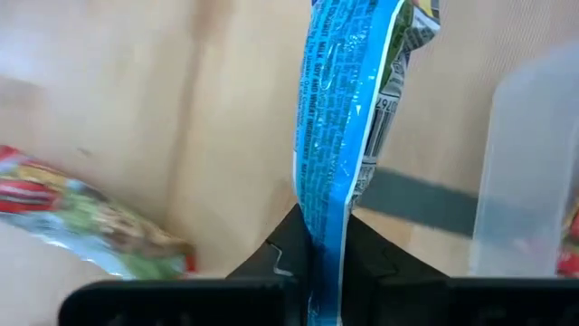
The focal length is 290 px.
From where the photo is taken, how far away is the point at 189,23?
6.39 inches

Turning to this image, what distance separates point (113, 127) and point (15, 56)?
0.213 ft

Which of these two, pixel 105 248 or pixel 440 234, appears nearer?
pixel 105 248

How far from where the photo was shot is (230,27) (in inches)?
6.42

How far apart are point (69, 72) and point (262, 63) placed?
0.109 metres

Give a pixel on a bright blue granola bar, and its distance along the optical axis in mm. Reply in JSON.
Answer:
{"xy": [348, 118], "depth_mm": 73}

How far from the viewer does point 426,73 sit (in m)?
0.167

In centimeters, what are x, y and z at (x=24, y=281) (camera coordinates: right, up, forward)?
(-15.6, -6.7, 17.0)

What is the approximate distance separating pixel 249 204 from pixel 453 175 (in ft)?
0.398

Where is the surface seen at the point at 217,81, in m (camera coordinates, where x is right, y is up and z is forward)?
(-0.042, 0.048, 0.165)

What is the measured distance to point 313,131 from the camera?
0.079 metres

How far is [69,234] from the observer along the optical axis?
15.1 centimetres

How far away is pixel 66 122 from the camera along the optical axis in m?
0.164

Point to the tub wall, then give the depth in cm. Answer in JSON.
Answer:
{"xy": [524, 181], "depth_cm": 17.3}

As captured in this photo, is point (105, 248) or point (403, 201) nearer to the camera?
point (105, 248)

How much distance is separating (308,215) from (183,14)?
0.143 metres

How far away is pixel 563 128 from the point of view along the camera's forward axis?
17.1cm

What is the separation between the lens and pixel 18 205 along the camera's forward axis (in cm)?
14.6
